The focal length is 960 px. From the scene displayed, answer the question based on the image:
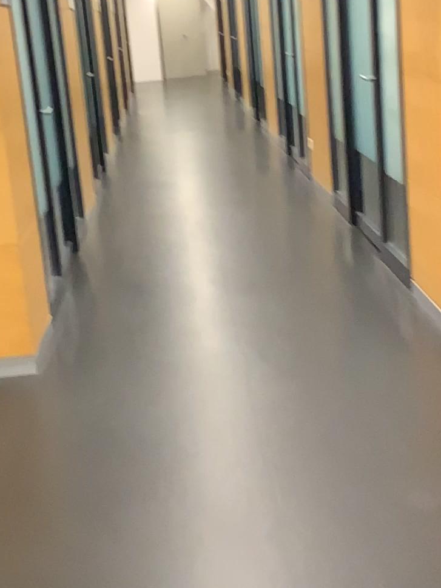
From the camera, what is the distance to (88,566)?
8.93 feet

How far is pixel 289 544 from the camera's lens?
277cm

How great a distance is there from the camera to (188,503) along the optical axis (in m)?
3.03

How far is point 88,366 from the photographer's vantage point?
4.30 meters

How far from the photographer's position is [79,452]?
3436mm

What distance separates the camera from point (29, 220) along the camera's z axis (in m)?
4.04

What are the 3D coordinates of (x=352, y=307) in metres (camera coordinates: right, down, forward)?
(0.64, 0.06, 4.77)

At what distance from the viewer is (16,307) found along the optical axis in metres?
4.10

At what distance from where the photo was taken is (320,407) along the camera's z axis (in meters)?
3.67

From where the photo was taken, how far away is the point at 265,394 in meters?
3.84
